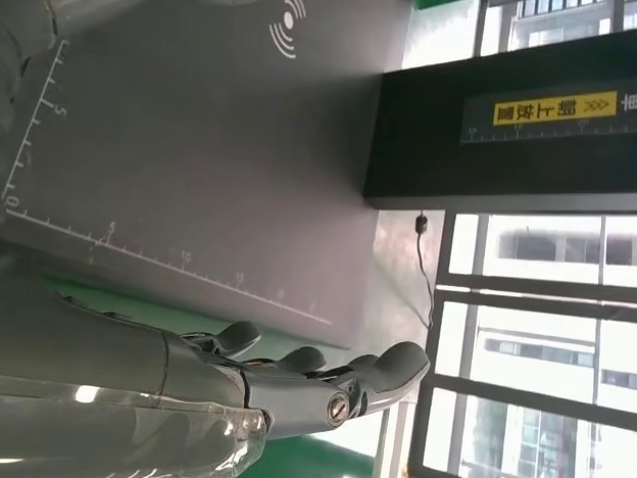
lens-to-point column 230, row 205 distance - 24.7 centimetres
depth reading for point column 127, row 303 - 20.0 centimetres
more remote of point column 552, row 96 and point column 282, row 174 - point column 552, row 96
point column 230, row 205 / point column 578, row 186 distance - 23.5 centimetres
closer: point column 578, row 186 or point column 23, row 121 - point column 23, row 121
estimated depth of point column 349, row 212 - 36.1 centimetres
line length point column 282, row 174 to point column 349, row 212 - 9.3 centimetres
